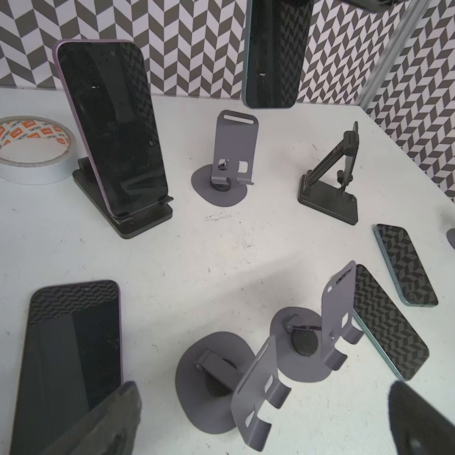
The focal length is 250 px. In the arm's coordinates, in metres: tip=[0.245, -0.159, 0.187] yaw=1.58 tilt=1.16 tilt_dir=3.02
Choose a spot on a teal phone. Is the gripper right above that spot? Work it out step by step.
Teal phone: at (273, 55)
Where the gripper would land: (201, 438)
Gap right in the picture ≈ 0.010 m
Gap up in the picture ≈ 0.271 m
Picture right, in the arm's axes = (cos(yaw), sin(yaw)) = (cos(1.58), sin(1.58)) = (-0.009, 1.000)
Picture up, in the arm's axes = (-sin(yaw), cos(yaw)) = (-1.000, -0.009)
Move = gap right × picture right + gap up × picture up = 0.010 × (-0.009, 1.000) + 0.271 × (-1.000, -0.009) = (-0.271, 0.008) m
Target = tip + move = (0.245, -0.159) + (-0.271, 0.008) = (-0.026, -0.151) m
Distance to move = √((-0.271)² + 0.008²) = 0.271 m
Lined up (within 0.02 m)? 0.271 ≥ 0.02, so no
